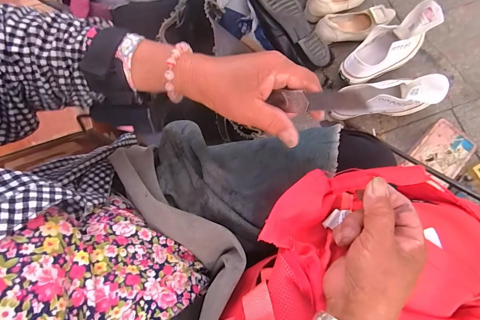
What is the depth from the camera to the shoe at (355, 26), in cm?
83.2
